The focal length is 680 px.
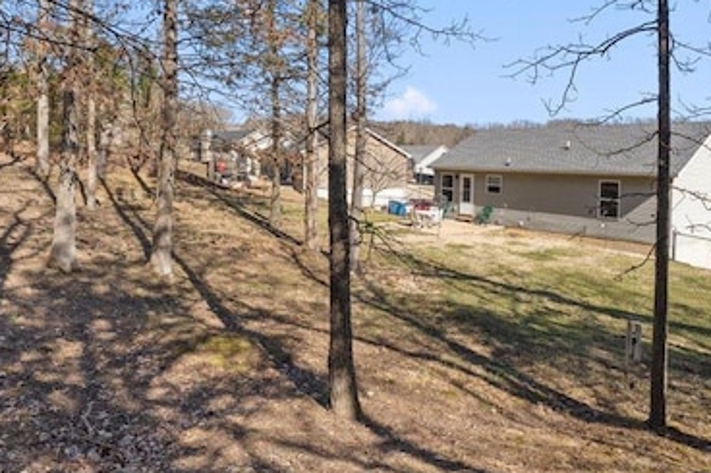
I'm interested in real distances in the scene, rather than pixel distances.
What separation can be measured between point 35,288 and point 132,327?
71.7 inches

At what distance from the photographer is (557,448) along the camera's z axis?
20.8 feet

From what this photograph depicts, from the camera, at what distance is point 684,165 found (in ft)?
74.3

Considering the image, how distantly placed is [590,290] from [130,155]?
11.8 metres

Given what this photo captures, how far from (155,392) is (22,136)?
2339cm

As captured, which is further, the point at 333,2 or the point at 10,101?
the point at 10,101

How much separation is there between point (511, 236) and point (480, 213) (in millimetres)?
4889

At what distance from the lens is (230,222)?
17589 mm

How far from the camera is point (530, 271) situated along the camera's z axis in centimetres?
1725

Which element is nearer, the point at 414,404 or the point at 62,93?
the point at 414,404

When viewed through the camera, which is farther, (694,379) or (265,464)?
(694,379)

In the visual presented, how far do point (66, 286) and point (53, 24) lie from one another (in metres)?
4.86

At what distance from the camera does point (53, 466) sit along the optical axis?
17.4ft

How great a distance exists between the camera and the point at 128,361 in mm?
7473

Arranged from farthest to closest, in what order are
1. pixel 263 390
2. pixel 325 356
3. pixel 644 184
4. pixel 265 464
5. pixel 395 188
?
1. pixel 395 188
2. pixel 644 184
3. pixel 325 356
4. pixel 263 390
5. pixel 265 464

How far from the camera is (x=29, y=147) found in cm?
2658

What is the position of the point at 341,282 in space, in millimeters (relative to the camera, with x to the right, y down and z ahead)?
(-124, 412, 6288)

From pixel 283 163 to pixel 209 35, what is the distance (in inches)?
255

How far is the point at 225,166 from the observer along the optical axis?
34008 mm

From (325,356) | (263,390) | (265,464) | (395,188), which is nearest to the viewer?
(265,464)

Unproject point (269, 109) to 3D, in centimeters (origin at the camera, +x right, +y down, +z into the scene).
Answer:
(-186, -279, 1485)

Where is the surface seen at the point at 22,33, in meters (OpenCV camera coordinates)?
(-1.65, -1.01, 3.43)

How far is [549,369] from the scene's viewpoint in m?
9.37
